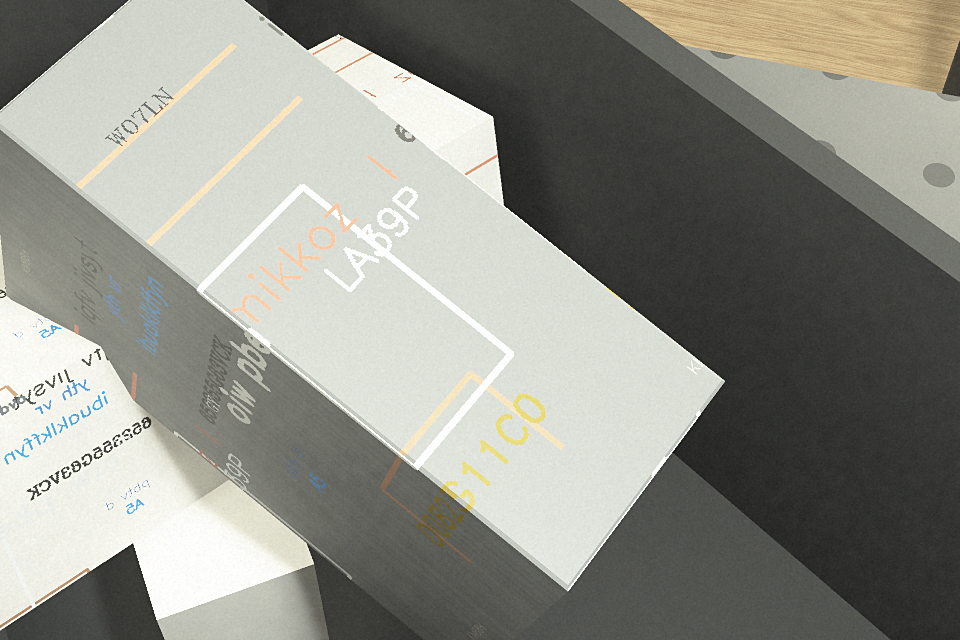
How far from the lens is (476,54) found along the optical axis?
48.2cm

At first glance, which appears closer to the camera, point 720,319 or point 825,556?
point 720,319

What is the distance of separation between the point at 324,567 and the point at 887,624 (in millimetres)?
178

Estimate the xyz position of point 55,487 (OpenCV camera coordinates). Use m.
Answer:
(-0.112, 0.044, 0.421)

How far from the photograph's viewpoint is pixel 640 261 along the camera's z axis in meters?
0.48

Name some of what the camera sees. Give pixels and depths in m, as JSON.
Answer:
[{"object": "block", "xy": [230, 573], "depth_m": 0.449}]

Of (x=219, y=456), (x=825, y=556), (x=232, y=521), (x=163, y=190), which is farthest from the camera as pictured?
(x=825, y=556)

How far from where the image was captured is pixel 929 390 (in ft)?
1.34

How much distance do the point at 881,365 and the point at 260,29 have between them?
0.18 meters

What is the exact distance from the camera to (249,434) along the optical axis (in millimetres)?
387

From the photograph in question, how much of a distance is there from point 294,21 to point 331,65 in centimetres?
7.0

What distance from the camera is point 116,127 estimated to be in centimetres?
35.2

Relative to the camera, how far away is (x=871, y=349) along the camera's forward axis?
417mm

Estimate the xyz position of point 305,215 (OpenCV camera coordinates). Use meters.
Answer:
(-0.039, -0.023, 0.353)

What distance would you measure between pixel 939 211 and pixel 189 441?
1.043 ft

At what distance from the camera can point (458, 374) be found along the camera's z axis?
13.64 inches

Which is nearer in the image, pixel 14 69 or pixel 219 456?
pixel 219 456

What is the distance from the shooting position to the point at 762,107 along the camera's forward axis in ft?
1.33
